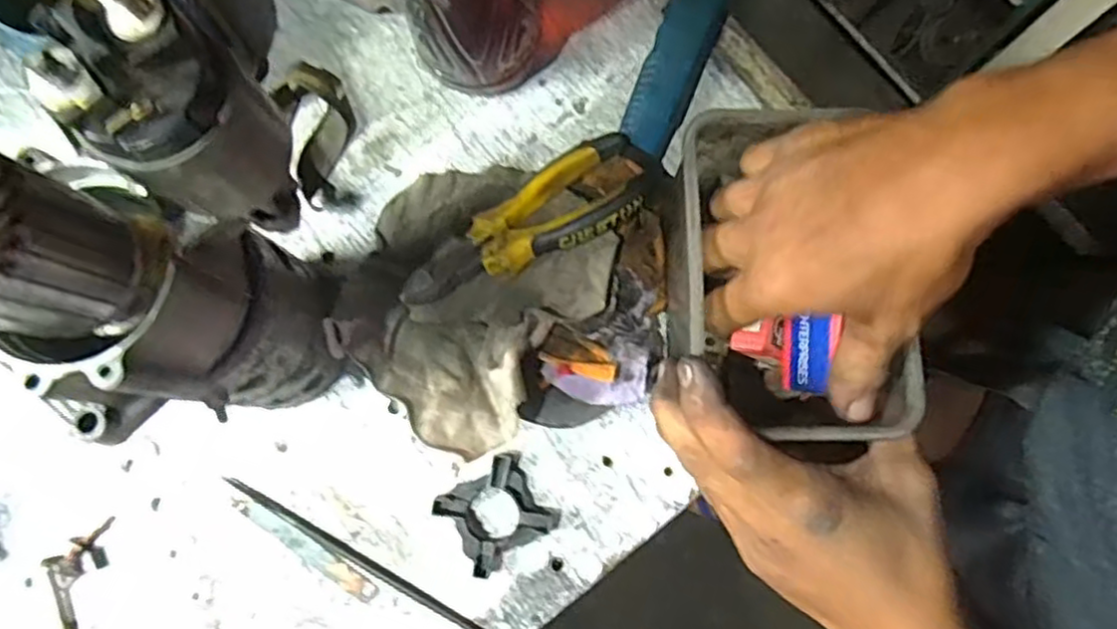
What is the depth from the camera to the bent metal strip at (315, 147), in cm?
44.1
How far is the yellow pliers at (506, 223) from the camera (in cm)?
40.4
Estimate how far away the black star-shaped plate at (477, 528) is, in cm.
40.4
